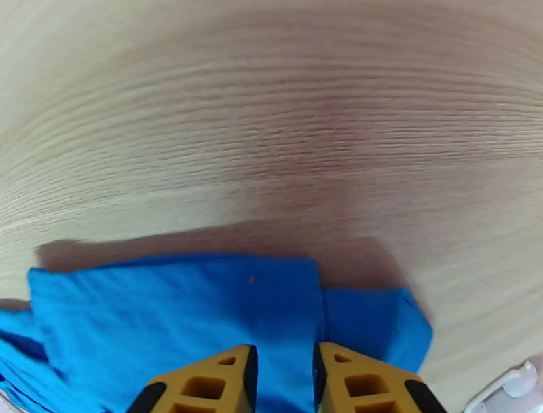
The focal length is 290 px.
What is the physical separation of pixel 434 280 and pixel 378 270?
0.028 metres

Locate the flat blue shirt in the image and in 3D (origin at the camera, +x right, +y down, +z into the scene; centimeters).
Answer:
(170, 318), at (-4.6, 4.4, 10.8)

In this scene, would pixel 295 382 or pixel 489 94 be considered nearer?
pixel 489 94

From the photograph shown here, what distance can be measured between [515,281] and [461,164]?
0.081 m

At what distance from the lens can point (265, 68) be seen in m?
0.086

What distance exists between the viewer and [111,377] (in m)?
0.119

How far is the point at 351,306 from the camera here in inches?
4.16

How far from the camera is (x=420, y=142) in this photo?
3.59 inches

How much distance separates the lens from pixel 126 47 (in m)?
0.083

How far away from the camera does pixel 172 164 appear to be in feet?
0.317

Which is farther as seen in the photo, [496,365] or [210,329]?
[496,365]

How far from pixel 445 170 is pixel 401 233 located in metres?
0.030

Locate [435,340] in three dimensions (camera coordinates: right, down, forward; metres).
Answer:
(0.079, 0.064, 0.118)

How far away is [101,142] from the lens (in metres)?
0.094

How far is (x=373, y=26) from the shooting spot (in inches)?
3.12

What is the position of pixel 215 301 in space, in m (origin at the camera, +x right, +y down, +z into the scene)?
(-0.025, 0.034, 0.105)

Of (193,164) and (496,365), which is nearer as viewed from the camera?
(193,164)

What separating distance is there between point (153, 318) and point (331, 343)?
76 millimetres
